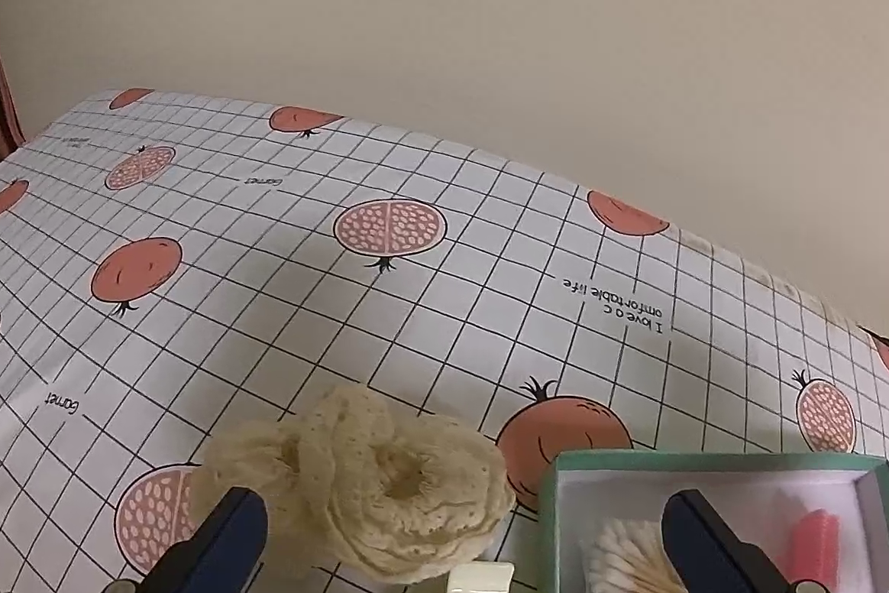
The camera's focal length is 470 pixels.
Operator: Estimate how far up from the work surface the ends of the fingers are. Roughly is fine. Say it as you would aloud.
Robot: seven centimetres
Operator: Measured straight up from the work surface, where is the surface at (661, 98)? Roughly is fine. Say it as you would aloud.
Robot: eight centimetres
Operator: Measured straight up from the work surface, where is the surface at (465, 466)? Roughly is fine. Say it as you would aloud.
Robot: four centimetres
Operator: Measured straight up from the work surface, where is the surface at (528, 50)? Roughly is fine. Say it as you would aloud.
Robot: eight centimetres
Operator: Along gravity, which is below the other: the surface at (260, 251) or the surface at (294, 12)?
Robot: the surface at (260, 251)
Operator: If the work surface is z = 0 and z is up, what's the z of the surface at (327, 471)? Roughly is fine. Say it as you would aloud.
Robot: five centimetres
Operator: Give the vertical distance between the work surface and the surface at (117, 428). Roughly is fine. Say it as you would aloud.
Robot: zero centimetres
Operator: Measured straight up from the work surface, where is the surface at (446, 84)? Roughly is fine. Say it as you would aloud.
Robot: three centimetres
